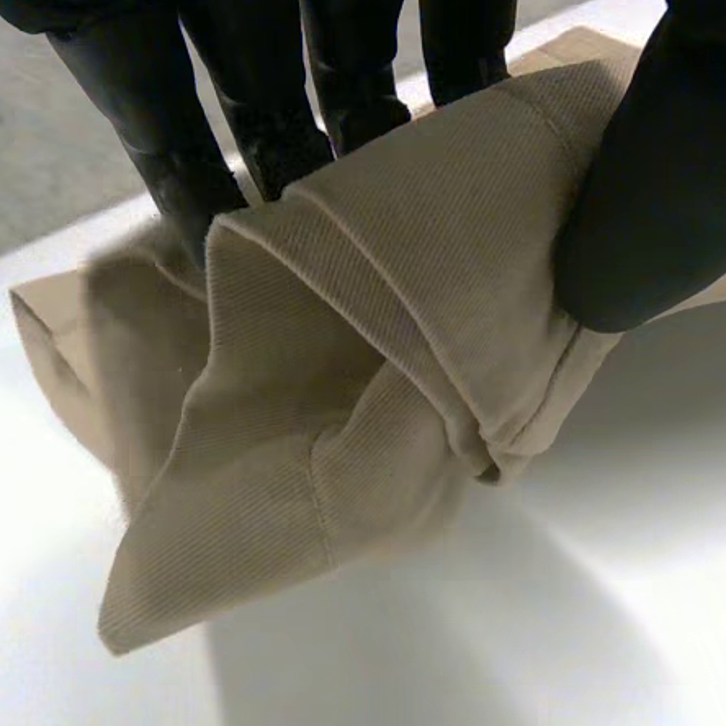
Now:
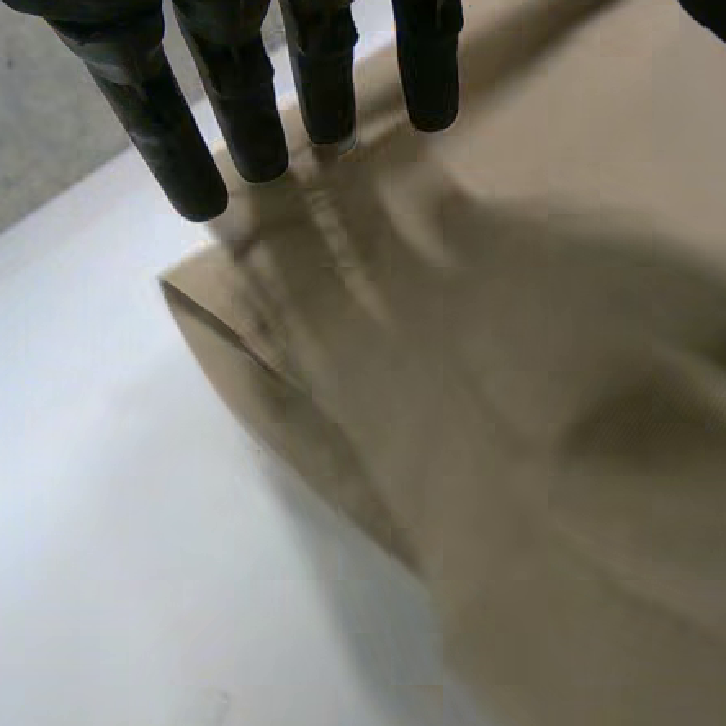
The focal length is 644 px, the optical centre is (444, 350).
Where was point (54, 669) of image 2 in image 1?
out of view
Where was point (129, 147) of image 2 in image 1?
[103, 211]
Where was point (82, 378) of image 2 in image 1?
[14, 468]
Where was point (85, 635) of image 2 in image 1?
out of view
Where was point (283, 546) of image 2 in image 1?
[193, 693]
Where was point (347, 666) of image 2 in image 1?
out of view
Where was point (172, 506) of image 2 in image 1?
[86, 629]
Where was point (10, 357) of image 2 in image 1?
out of view
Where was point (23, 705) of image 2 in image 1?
out of view
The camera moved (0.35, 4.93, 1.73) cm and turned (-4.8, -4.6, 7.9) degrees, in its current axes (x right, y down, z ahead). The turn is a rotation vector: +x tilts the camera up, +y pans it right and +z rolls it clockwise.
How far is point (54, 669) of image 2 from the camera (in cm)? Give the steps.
Match in image 1: out of view, so can't triangulate
Depth ≈ 25.2 cm
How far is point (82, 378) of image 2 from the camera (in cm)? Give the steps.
Match in image 1: (14, 468)
Lens distortion: small
Corrected for the turn = (14, 468) rotated by (4.8, 4.6, -7.9) degrees = (106, 460)
Parallax in y = 460 - 378 = 82 px
Pixels from centre = 460 - 350 = 110 px
Depth = (focal length · move down - pixels from centre · move ahead) / parallax = (644 · 4.93 - 110 · 1.73) / 82 = (3174.92 - 190.3) / 82 = 2984.62 / 82 = 36.4 cm
